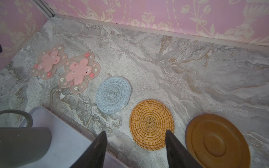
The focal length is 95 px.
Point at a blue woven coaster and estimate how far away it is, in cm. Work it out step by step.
Position in the image: (113, 94)
Edge pixels: (106, 113), (120, 76)
Apparent span = √((120 - 106)² + (113 - 76)²) = 40 px
True span ≈ 10.9 cm
Distance = focal length × true span / apparent span = 95 × 10.9 / 40 = 25.9 cm
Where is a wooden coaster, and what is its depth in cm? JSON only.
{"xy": [216, 141], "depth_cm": 19.7}
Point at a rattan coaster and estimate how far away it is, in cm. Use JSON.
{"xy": [151, 125], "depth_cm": 22.9}
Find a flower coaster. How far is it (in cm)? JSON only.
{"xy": [49, 62], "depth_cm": 38.0}
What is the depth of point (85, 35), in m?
0.408
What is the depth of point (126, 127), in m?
0.240
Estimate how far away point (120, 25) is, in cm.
41.0
